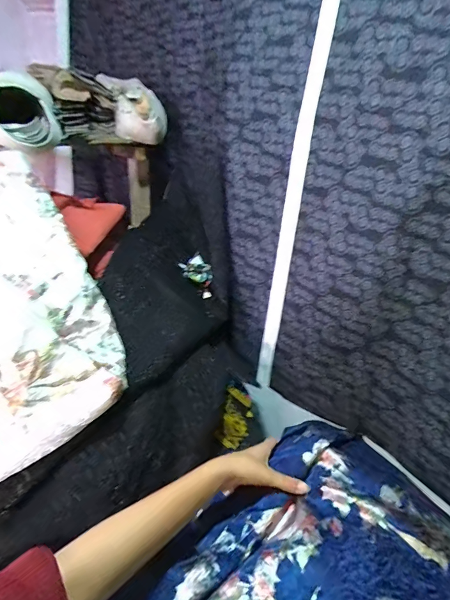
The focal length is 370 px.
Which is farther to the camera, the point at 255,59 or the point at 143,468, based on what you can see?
the point at 255,59

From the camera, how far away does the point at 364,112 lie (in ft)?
1.749

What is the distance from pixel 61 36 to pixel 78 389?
1.137m

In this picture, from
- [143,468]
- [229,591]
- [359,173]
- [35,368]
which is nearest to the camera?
[229,591]

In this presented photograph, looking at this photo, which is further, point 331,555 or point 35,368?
point 35,368

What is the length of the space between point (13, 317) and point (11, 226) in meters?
0.151

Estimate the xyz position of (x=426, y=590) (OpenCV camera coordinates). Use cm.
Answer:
(20.4, 29.4, 37.1)

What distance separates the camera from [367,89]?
0.521 meters

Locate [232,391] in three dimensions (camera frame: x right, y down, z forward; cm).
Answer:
(1.4, 17.1, 68.3)

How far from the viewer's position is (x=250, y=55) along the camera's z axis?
644 millimetres

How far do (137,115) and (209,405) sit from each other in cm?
65.9

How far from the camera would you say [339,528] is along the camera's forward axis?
426 mm

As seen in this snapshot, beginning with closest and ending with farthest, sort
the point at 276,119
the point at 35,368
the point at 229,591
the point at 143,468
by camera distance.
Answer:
1. the point at 229,591
2. the point at 35,368
3. the point at 143,468
4. the point at 276,119

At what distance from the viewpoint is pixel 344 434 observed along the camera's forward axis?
1.887 feet

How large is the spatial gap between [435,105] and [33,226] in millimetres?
590

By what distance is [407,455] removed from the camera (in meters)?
0.646

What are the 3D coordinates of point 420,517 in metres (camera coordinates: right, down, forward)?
(0.244, 0.272, 0.458)

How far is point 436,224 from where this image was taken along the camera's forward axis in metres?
0.516

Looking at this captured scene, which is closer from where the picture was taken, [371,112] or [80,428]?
[80,428]

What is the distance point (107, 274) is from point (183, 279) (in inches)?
7.59

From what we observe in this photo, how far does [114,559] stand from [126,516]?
3.9 cm

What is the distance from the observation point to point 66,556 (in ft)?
1.099

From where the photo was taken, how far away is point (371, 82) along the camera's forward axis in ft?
1.689
